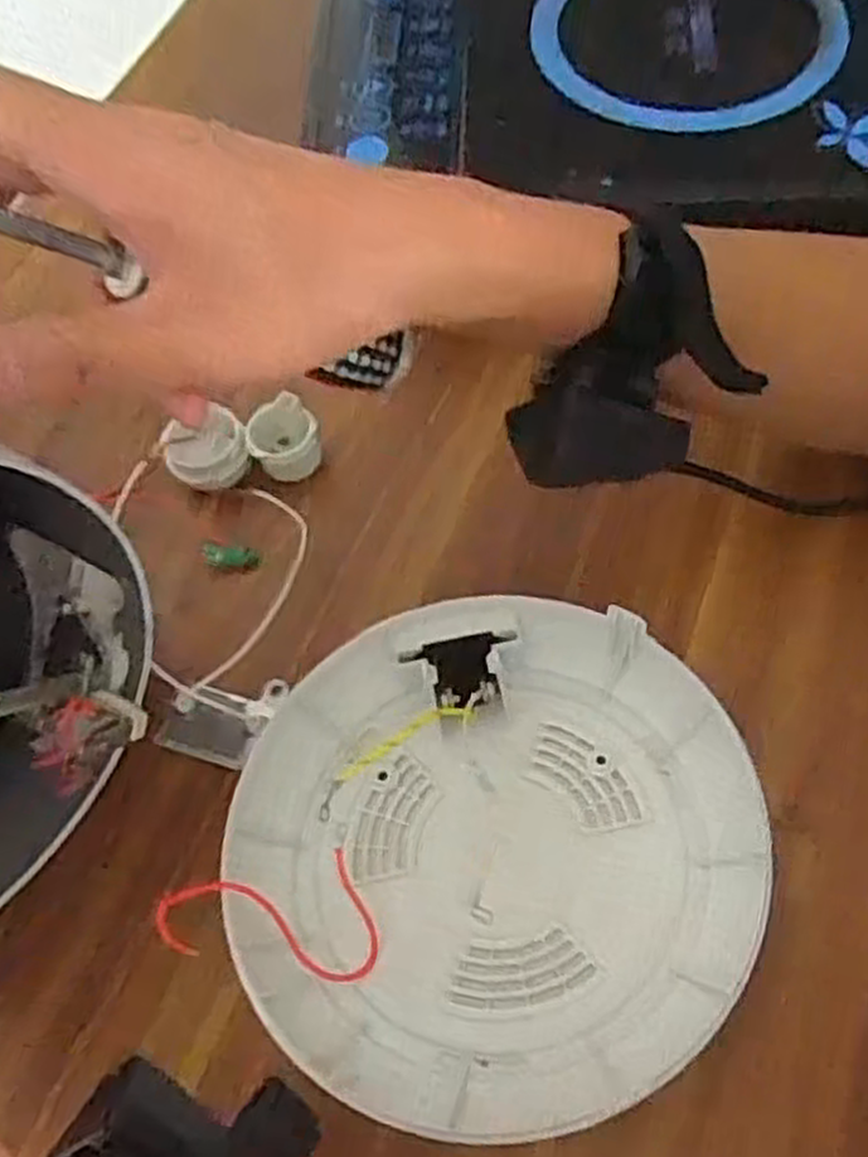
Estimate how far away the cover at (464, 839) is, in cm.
36.5
